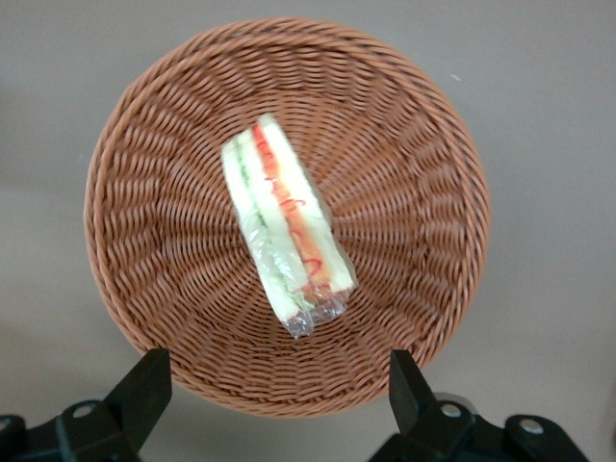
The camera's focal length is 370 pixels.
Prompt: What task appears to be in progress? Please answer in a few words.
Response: Picking or placing a wrapped sandwich

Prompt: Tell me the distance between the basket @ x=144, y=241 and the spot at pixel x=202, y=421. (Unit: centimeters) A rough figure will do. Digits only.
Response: 18

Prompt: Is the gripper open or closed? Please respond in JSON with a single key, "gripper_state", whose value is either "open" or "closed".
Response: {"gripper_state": "open"}

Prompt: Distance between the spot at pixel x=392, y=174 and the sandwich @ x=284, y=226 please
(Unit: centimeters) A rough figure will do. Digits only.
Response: 12

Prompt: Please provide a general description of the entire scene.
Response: A round, brown woven basket rests on a plain grey surface, viewed from above. Inside it lies a sandwich in clear plastic wrapping, with white bread and red and green portions visible. Two black gripper fingers extend into view from the bottom edge of the image.

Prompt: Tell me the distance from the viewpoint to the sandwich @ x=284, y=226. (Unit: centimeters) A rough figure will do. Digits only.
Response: 22

